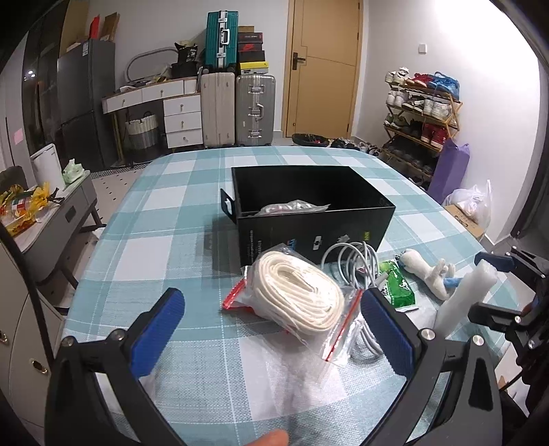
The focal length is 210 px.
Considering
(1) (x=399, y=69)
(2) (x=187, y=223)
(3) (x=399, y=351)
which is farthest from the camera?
(1) (x=399, y=69)

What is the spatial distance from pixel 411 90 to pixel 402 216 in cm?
163.0

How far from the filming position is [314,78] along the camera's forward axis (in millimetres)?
1937

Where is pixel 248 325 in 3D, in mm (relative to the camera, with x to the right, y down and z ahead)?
(-22, 88, 176)

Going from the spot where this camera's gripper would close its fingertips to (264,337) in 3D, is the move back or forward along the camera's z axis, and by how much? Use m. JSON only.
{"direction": "forward", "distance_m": 0.036}

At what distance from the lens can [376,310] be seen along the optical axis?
91 millimetres

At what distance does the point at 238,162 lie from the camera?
482 millimetres

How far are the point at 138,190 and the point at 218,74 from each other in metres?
1.604

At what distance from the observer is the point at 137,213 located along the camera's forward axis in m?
0.300

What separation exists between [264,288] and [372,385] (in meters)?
0.129

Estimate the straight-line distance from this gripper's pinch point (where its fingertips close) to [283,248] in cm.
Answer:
6.4

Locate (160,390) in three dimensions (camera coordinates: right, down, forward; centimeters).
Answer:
(-9.1, 13.1, 11.3)

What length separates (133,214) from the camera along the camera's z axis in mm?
297

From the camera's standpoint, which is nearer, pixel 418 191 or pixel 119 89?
pixel 418 191

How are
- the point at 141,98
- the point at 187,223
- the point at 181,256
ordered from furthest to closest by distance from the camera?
the point at 141,98 → the point at 187,223 → the point at 181,256

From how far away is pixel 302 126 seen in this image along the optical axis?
2321 millimetres

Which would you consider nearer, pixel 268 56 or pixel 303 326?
pixel 303 326

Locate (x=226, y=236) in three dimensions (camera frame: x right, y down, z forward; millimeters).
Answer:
(-60, 11, 270)

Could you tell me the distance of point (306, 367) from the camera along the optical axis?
14.5cm

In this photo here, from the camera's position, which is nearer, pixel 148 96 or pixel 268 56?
pixel 148 96

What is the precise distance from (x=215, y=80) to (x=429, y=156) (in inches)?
73.02

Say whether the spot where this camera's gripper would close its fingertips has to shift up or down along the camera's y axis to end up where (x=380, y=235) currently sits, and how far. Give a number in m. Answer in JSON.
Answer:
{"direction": "up", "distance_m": 0.026}

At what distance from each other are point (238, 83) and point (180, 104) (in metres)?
0.539

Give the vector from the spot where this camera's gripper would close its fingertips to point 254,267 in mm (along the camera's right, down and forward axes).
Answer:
(-15, -3, 37)

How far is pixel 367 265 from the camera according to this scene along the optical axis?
0.196m

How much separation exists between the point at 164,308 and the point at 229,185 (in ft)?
1.056

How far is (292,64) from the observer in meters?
1.796
